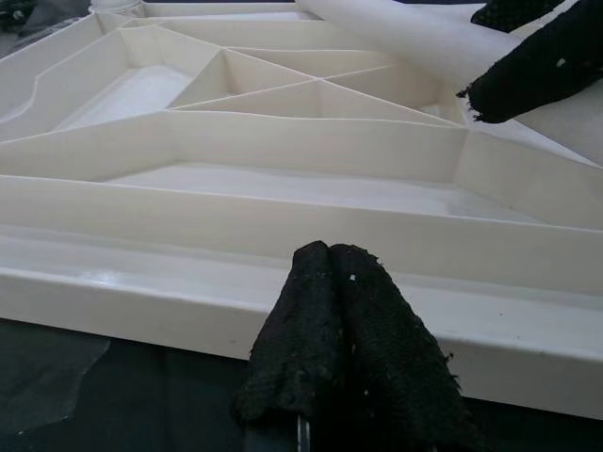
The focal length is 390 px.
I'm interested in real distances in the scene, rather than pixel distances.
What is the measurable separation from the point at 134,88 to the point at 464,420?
0.36m

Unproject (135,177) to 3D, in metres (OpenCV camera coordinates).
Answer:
(-0.101, -0.028, 0.227)

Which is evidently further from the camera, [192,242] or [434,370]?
[192,242]

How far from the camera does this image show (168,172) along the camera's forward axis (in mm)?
232

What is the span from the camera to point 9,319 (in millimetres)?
160

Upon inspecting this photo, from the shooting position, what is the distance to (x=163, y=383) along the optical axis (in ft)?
0.45

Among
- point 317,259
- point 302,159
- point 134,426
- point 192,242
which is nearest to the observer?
point 317,259

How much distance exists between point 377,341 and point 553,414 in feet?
0.33

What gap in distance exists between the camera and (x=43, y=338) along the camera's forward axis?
15.4 cm

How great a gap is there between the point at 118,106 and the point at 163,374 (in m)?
0.25

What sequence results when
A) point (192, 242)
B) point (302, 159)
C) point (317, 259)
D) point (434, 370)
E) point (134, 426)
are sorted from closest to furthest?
point (434, 370), point (317, 259), point (134, 426), point (192, 242), point (302, 159)

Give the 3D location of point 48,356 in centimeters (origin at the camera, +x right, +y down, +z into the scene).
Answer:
(-10.1, 5.2, 14.9)

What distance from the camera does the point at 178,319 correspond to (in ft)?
0.42

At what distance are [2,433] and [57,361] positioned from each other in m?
0.03

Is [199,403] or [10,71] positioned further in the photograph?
[10,71]

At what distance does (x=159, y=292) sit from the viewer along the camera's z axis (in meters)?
0.13

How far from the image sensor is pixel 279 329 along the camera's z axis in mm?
64

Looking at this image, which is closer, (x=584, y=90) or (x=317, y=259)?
(x=317, y=259)

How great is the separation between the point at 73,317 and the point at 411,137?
6.94 inches

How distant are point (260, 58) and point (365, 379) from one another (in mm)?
282

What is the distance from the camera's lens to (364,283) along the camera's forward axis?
0.236 ft

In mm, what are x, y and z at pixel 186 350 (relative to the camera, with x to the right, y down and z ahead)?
(-45, 48, 143)

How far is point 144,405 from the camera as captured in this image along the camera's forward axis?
134 mm
